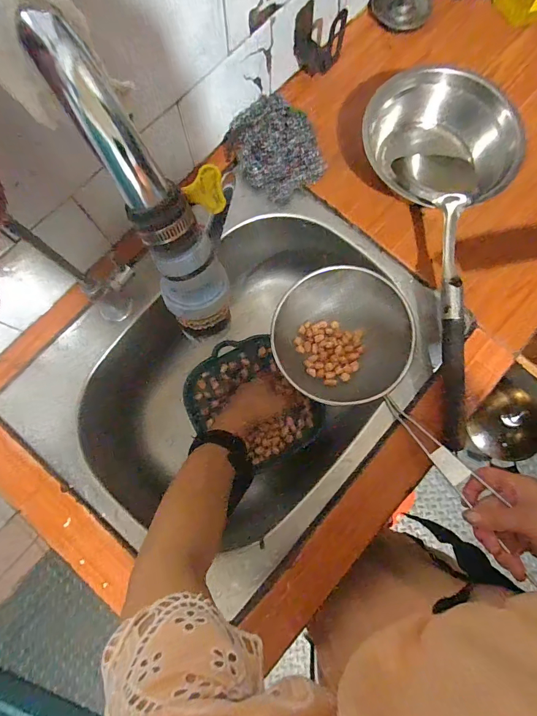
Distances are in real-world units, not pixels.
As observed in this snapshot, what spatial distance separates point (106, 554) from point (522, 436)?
4.131ft

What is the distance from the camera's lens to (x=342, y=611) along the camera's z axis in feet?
1.477

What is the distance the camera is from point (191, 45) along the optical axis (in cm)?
38.0

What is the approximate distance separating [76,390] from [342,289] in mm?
354

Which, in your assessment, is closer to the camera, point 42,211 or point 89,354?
point 42,211

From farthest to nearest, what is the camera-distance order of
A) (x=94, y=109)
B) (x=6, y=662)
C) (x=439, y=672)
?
(x=6, y=662), (x=439, y=672), (x=94, y=109)

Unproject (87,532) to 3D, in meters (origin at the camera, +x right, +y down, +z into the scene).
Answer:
(-0.200, 0.193, 0.424)

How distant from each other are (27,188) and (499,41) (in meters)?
0.680

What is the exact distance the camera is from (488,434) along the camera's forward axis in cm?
118.3

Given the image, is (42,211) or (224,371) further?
(224,371)

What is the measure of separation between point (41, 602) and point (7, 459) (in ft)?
3.338

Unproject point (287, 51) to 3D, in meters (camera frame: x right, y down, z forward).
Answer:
(0.025, -0.398, 0.498)

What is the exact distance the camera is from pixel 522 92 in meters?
0.552

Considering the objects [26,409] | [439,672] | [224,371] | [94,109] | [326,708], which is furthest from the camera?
[224,371]

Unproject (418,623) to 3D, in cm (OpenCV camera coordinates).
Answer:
(11.3, 20.0, 28.9)

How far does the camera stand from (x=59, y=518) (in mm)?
424

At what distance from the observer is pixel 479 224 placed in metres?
0.519

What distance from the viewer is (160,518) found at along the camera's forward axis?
1.077 ft

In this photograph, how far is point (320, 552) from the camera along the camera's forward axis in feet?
1.416

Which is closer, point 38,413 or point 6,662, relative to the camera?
point 38,413

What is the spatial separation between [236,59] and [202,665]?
0.563 m

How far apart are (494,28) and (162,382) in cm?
72.9

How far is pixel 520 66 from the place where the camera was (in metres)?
0.553
